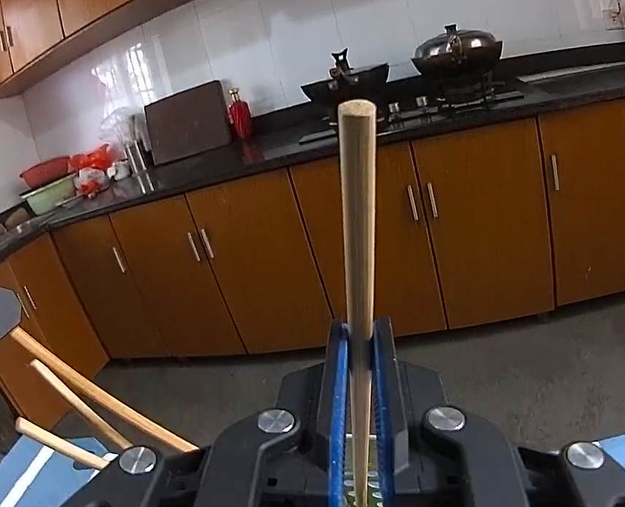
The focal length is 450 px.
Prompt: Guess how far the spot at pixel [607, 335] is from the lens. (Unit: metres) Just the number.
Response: 1.222

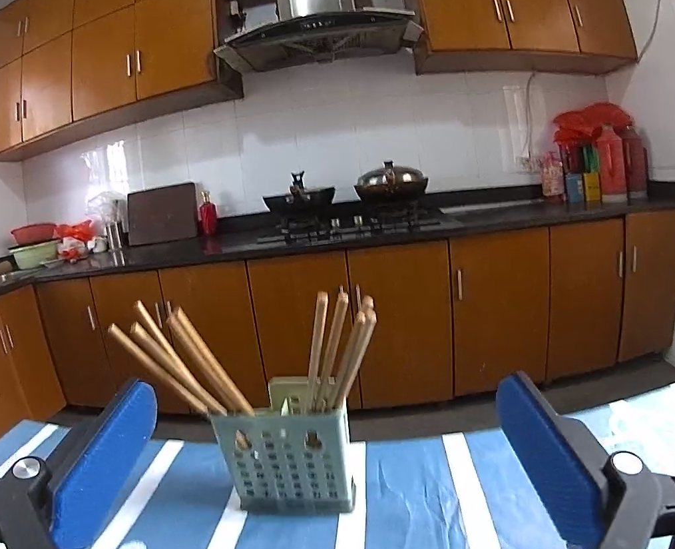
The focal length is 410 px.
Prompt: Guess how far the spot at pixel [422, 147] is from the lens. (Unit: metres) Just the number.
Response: 1.963

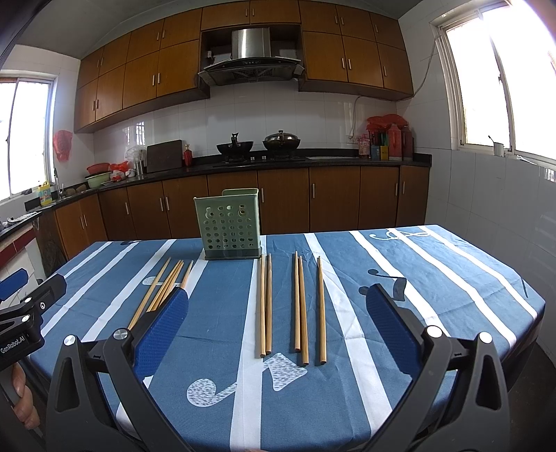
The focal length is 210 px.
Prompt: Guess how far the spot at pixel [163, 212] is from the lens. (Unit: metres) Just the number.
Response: 1.586

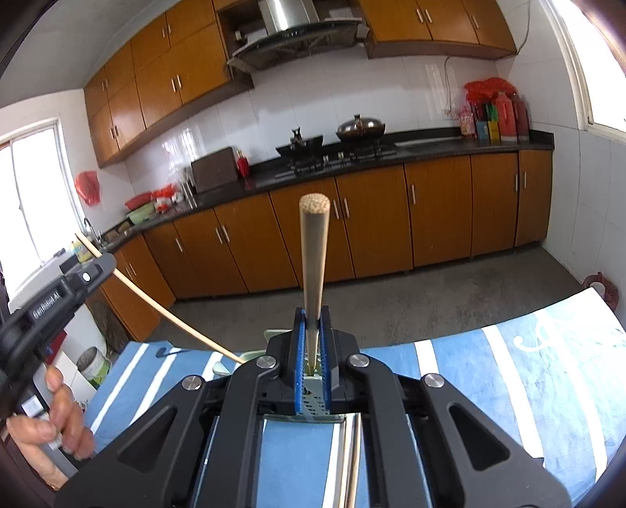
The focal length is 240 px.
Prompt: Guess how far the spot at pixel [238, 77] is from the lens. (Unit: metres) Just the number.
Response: 1.269

